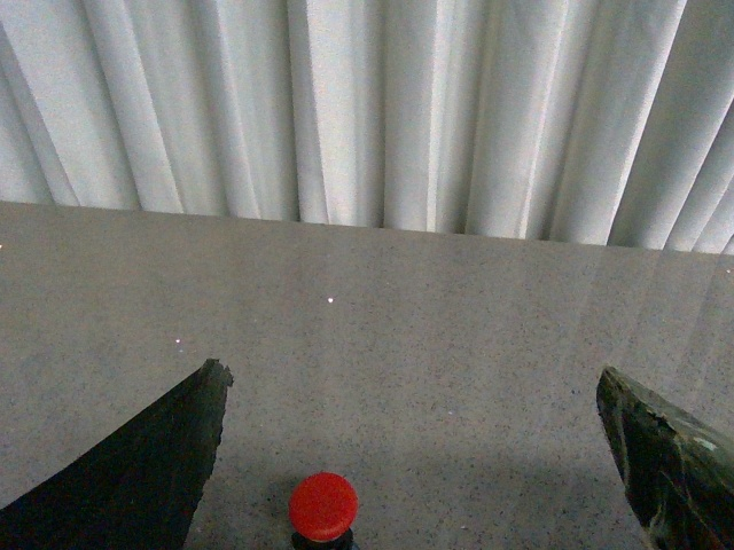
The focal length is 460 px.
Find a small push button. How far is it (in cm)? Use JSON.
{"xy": [322, 505], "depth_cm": 24.8}
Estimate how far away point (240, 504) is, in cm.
32.9
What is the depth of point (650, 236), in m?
0.656
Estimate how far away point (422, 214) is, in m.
0.688
